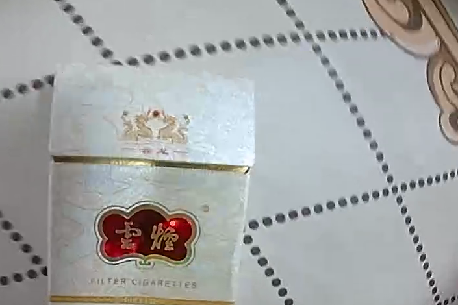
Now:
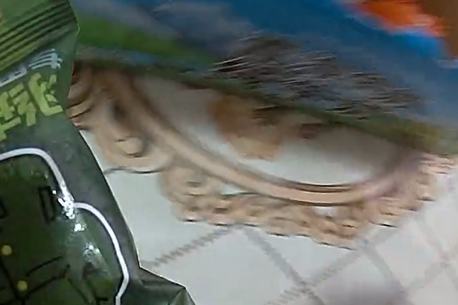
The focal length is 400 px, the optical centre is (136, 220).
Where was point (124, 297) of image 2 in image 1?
moved
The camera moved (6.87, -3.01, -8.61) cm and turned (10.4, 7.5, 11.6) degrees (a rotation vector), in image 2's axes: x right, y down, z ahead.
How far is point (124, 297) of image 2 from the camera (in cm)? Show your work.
Same point in image 1: it moved, so can't triangulate
Depth ≈ 8.6 cm
